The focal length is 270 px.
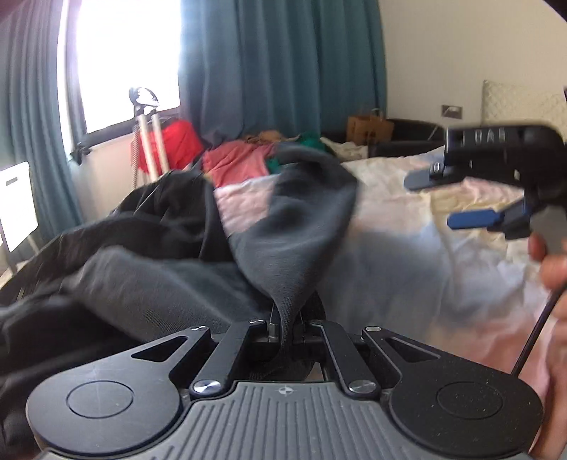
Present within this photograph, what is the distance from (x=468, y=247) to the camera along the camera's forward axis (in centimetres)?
32.9

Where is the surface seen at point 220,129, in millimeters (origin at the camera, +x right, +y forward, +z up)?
(-418, 1487, 720)

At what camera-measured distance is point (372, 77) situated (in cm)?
162.6

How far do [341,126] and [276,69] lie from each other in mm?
620

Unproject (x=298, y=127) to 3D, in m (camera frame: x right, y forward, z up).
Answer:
(0.073, 1.668, 0.799)

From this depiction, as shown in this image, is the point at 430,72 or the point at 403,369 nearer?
the point at 403,369

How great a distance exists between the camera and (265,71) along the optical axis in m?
1.427

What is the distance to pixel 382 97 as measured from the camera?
1.722 metres

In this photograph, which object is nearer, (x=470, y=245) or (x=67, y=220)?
(x=470, y=245)

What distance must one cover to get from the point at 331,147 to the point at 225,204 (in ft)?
3.349

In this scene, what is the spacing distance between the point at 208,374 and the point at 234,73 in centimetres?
175.3

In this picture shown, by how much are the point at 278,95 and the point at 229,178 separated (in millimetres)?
748

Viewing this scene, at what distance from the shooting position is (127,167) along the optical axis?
148.1 centimetres

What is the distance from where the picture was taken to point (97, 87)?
3.938 ft

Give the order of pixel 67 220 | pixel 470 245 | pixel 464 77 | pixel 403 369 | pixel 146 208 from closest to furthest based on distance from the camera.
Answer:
pixel 403 369 → pixel 470 245 → pixel 146 208 → pixel 464 77 → pixel 67 220

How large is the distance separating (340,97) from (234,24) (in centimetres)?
89.9

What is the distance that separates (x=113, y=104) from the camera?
129.9cm

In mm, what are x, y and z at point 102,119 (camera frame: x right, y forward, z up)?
(-1272, 1318, 865)

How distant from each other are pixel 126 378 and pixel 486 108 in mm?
1541

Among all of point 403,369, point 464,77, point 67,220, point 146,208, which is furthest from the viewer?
point 67,220

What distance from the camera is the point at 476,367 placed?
5.7 cm

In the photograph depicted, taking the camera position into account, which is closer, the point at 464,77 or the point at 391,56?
the point at 464,77

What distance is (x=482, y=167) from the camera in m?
0.160
